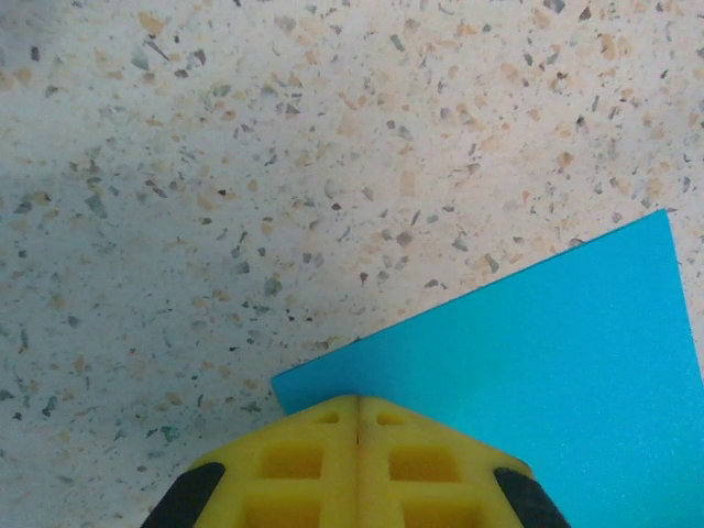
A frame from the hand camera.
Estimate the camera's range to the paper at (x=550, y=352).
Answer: Roughly 10.1 cm.
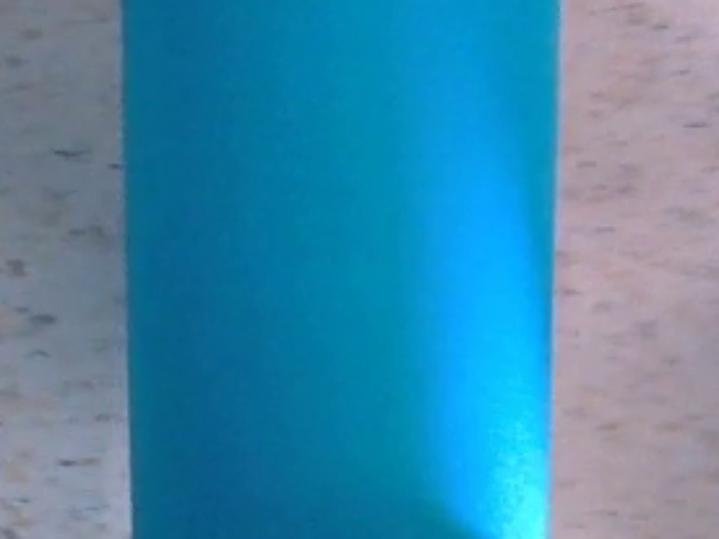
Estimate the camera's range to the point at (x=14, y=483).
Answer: Roughly 19.6 cm.
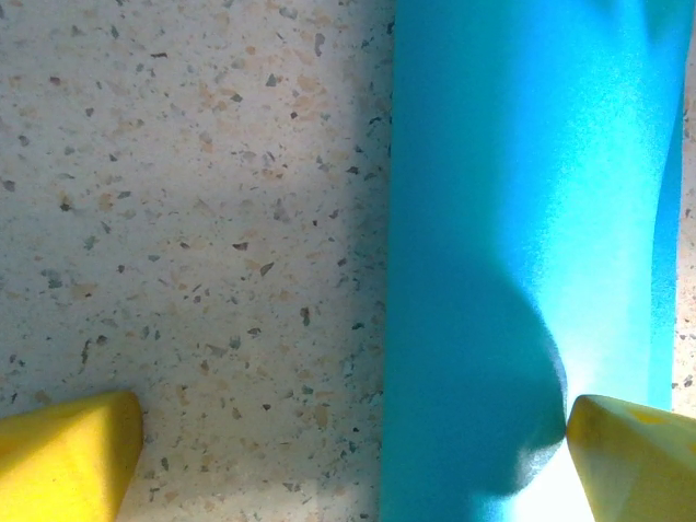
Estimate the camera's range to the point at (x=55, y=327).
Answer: Roughly 9.0 cm.
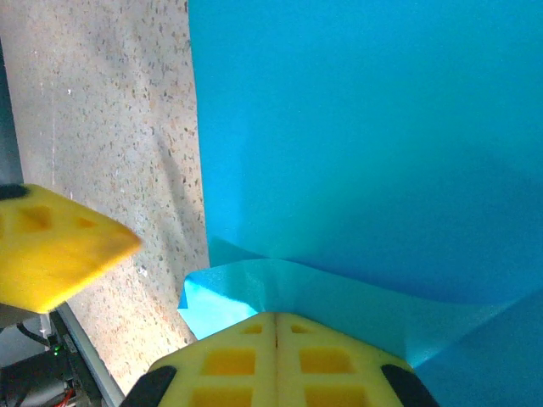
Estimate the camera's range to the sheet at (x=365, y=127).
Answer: Roughly 6.8 cm.
